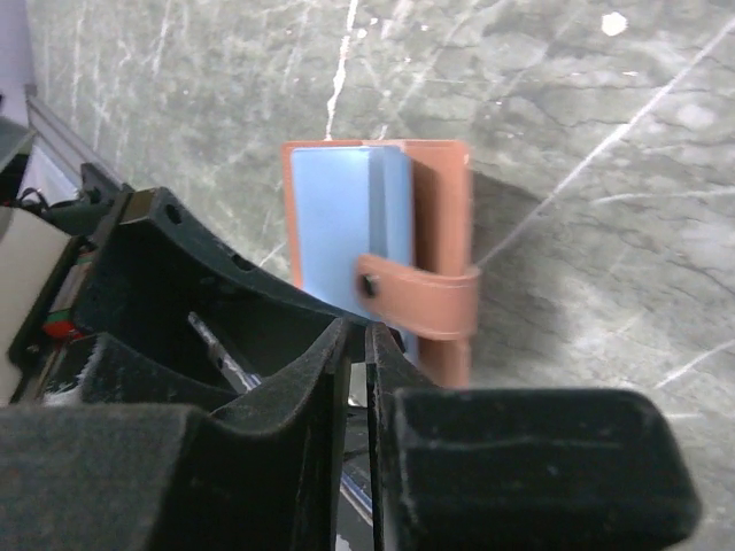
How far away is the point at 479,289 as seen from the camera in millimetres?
204

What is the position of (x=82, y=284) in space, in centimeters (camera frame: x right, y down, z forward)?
(-8.6, 0.3, 13.1)

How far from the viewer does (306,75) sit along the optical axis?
0.242 m

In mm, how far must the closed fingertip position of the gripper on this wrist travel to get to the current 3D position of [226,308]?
62

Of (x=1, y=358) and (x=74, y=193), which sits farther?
(x=74, y=193)

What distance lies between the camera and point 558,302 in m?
0.181

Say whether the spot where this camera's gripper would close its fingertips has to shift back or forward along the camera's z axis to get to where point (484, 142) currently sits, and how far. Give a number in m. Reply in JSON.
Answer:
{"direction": "forward", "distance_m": 0.036}

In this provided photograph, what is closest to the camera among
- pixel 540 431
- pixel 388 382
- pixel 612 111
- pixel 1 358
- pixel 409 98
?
pixel 540 431

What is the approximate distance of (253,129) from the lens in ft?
0.931

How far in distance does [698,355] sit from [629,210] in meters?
0.054

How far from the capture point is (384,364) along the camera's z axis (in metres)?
0.101

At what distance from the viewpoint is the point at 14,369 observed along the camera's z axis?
4.60 inches

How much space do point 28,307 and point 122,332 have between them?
2.5cm

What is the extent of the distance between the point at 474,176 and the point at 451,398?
0.555 feet

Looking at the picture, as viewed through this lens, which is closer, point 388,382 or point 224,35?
point 388,382

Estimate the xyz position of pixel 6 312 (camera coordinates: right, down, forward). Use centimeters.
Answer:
(-10.1, 1.1, 12.1)

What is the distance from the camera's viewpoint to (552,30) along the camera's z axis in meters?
0.158

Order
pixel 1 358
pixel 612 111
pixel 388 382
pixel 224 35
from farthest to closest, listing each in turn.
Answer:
pixel 224 35
pixel 612 111
pixel 1 358
pixel 388 382

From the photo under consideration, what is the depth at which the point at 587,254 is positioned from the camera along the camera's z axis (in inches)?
6.64

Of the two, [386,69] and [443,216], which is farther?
[386,69]

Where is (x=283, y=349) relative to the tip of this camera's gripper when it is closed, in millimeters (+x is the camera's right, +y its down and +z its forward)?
(-36, 16, 41)

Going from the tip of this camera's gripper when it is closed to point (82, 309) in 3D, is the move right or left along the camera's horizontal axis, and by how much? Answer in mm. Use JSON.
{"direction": "left", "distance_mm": 80}

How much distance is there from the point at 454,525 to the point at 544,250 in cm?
16.5

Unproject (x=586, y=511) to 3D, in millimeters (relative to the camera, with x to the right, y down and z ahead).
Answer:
(14, 15, 29)

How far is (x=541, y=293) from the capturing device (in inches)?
7.25

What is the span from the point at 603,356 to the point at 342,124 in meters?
0.163

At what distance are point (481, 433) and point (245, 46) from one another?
294mm
